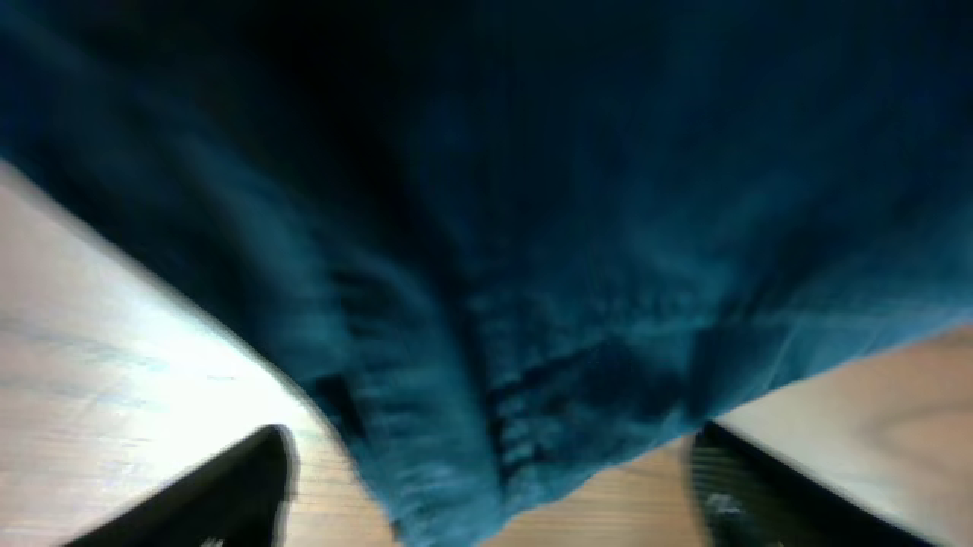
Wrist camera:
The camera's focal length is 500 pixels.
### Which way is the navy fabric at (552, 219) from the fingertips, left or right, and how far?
right: 0.5 inches

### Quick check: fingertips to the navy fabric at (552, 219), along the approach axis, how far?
0.8 inches

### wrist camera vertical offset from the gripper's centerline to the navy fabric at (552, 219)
up: 1.5 inches

